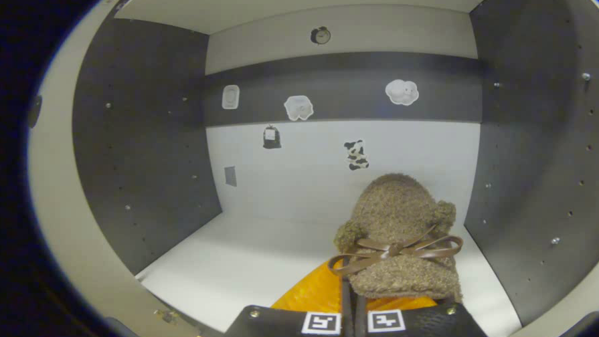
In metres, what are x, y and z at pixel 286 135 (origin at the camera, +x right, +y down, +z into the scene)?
(-0.023, -0.061, 0.353)

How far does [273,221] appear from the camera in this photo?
407 millimetres

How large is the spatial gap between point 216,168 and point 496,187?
486mm

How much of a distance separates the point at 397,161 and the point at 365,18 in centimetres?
27.4

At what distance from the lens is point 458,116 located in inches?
9.88

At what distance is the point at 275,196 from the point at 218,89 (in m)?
0.25

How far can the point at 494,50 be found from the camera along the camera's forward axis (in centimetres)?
15.6

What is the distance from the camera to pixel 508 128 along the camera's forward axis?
6.52 inches

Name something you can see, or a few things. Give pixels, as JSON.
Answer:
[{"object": "fuzzy brown slipper", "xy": [399, 229]}]

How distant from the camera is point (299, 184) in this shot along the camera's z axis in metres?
0.37

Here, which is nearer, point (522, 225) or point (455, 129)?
point (522, 225)

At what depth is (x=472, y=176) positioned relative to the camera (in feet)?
0.88

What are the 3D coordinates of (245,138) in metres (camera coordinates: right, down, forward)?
(-0.100, -0.059, 0.381)

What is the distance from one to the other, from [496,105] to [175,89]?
0.50 meters

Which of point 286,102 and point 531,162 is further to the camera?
point 286,102

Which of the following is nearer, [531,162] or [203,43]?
[531,162]

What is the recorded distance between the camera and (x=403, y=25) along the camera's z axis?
23.8 cm

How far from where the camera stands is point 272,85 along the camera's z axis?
1.099 ft
